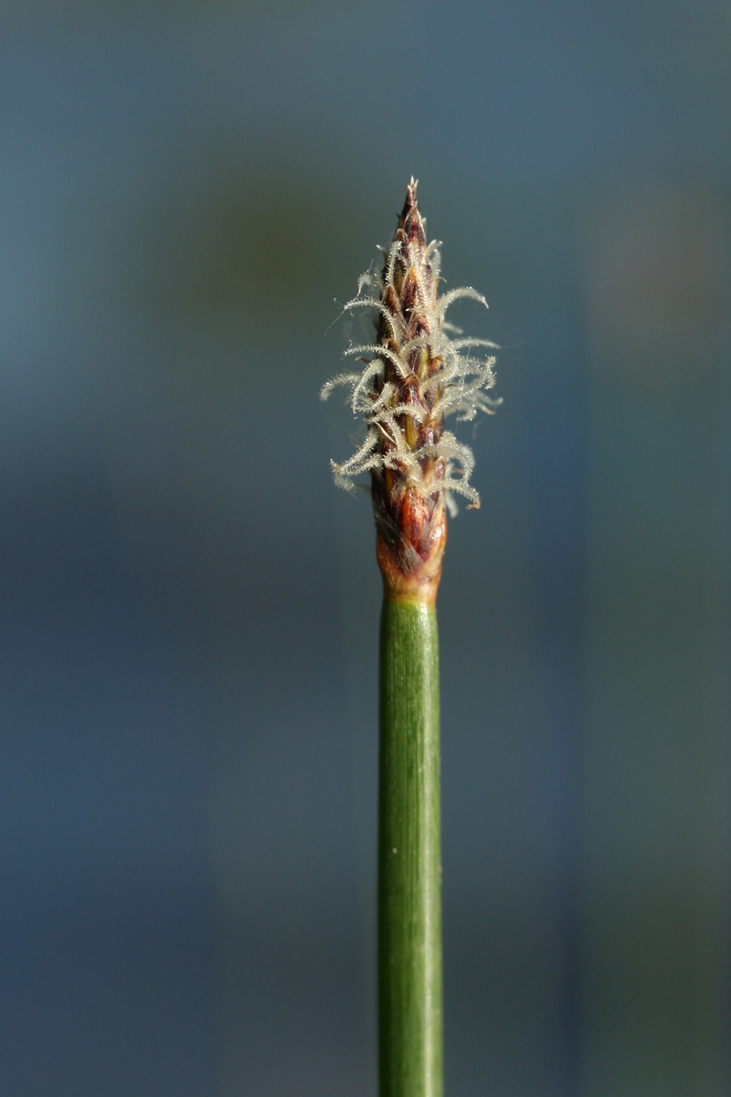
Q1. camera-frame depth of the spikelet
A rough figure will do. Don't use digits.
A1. six centimetres

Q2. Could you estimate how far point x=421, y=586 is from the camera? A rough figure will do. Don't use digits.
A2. six centimetres

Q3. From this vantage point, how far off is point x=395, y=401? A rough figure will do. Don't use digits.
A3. six centimetres

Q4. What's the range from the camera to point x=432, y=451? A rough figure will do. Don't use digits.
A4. six centimetres

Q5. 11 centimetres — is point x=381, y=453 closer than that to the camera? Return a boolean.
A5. true

